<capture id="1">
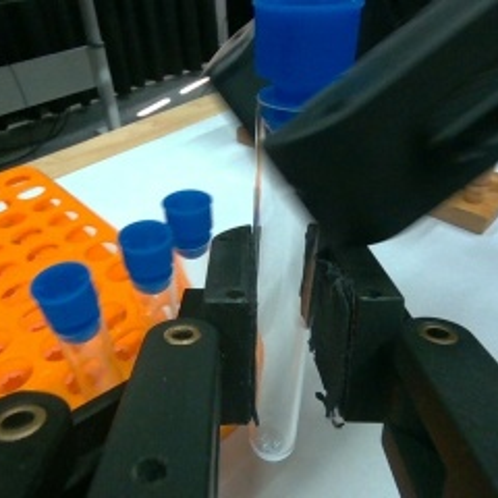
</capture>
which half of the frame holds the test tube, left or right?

Left

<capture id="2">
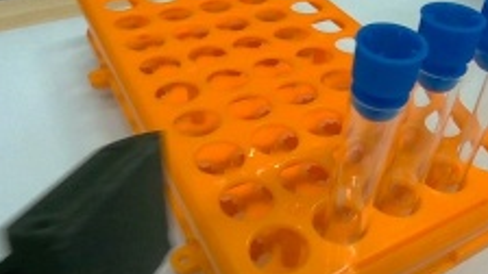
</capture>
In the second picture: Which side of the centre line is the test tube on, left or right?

Right

